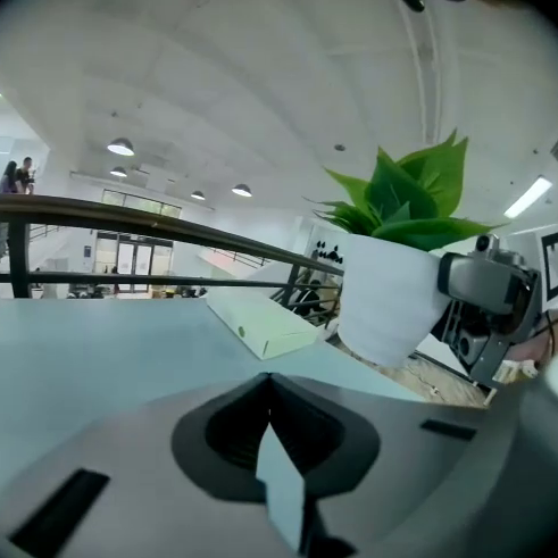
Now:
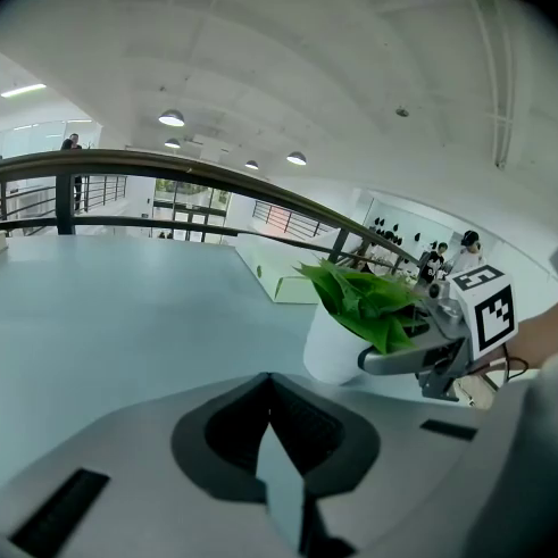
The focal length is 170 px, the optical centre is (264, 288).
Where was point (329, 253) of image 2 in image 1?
[282, 288]
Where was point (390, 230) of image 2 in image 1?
[331, 250]
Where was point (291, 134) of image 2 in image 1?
[237, 166]
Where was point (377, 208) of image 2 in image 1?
[318, 232]
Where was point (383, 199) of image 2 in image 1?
[323, 224]
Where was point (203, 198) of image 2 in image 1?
hidden
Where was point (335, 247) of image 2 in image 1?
[290, 282]
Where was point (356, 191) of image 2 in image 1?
[298, 219]
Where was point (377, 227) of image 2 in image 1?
[319, 250]
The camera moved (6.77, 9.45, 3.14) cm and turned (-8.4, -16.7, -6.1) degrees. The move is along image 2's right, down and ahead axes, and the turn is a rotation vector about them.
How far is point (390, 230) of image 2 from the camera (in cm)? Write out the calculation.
In image 1: (331, 250)
Lens distortion: too large to triangulate
Estimated depth ~ 407.4 cm
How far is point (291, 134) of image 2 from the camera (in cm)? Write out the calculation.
In image 1: (237, 166)
Lens distortion: too large to triangulate
Estimated depth ~ 379.1 cm
